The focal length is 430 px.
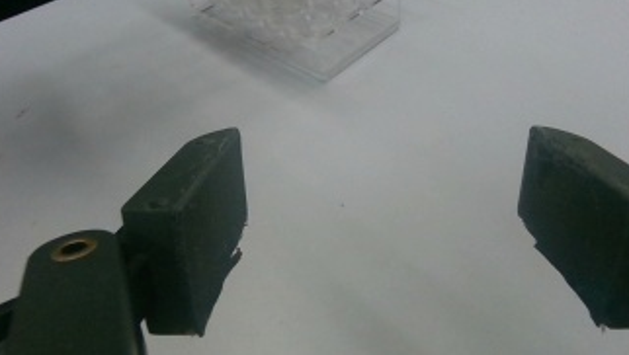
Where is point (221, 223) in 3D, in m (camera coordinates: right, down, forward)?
(-0.018, 0.009, 0.088)

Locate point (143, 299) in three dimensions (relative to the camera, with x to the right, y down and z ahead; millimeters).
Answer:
(-28, 20, 74)

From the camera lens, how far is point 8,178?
261mm

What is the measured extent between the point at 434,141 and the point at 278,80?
11.5 centimetres

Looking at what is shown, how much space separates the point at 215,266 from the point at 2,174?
24.2cm

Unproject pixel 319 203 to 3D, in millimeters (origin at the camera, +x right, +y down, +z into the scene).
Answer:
(3, 13, 215)

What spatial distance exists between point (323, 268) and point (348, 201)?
3.8cm

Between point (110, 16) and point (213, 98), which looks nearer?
point (213, 98)

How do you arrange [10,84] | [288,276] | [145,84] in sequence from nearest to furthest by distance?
[288,276]
[145,84]
[10,84]

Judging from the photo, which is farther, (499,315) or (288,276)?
(288,276)

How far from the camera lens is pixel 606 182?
0.072m

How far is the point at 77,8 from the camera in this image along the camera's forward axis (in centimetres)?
39.6

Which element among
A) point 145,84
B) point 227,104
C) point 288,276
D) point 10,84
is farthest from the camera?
point 10,84

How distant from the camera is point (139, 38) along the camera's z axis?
34.7 cm

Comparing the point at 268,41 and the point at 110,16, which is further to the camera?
the point at 110,16

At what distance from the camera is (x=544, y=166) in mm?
88

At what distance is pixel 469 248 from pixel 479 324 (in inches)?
1.35

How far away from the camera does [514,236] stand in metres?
0.186

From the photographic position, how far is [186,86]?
296 mm

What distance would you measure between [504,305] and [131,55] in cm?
30.6

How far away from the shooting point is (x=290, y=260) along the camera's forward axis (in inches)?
7.78

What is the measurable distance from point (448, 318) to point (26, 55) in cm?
36.8

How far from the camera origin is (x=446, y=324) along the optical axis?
0.548 ft
